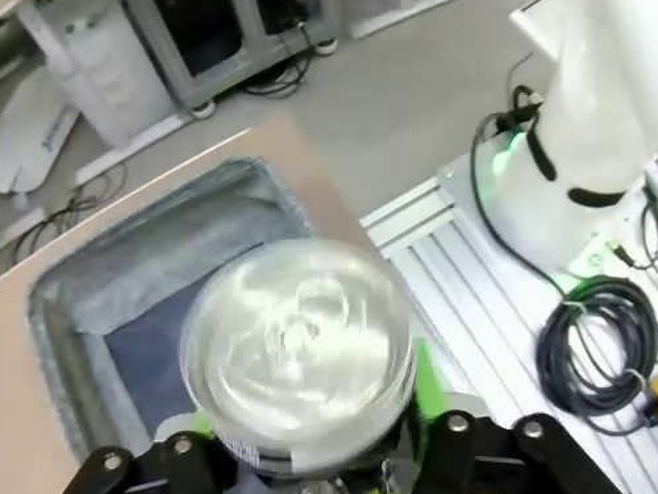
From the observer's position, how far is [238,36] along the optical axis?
5.055 feet

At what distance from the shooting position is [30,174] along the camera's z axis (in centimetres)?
152.7

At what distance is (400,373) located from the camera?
9.9 cm

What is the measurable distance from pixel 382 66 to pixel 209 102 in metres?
0.646

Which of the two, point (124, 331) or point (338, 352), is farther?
point (124, 331)

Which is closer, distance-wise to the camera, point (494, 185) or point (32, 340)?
point (32, 340)

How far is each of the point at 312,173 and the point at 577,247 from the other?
0.923ft

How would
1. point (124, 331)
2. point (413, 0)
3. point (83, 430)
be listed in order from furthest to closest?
point (413, 0)
point (124, 331)
point (83, 430)

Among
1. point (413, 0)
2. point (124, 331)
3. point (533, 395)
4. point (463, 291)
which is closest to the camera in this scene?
point (124, 331)

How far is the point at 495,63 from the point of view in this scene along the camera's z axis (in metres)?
1.663

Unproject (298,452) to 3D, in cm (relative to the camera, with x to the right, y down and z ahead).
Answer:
(-0.6, 4.2, 9.2)

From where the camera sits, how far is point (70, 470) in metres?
0.339

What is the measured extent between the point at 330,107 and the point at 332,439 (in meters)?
1.611

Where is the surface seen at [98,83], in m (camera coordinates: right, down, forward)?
(-0.753, -0.538, 1.374)

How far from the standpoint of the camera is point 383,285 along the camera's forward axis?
11.1cm

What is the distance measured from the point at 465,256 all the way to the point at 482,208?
6.0cm

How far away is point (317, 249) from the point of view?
11.8cm

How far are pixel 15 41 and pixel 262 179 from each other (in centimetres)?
244.6

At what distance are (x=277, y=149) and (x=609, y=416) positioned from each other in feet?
1.530

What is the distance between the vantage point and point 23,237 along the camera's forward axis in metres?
1.470

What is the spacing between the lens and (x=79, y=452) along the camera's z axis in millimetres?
271

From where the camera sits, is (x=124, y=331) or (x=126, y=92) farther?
(x=126, y=92)

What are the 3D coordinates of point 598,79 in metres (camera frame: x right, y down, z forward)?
(0.193, -0.118, 0.288)
